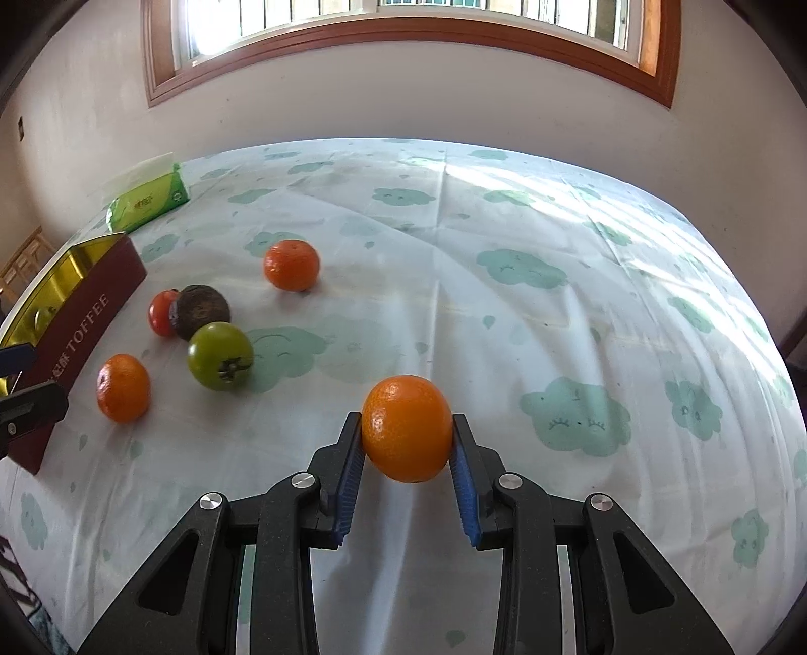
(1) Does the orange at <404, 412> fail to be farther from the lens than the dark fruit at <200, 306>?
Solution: Yes.
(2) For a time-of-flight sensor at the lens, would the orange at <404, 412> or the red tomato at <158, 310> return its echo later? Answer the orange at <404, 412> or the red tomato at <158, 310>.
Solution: The red tomato.
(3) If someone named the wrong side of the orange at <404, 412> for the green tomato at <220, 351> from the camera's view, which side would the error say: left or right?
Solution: Right.
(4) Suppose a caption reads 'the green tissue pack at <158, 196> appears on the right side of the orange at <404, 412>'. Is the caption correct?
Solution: No.
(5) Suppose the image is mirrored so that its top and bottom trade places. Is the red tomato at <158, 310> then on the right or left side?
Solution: Left.
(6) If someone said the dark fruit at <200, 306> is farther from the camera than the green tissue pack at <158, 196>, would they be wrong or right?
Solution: Wrong.
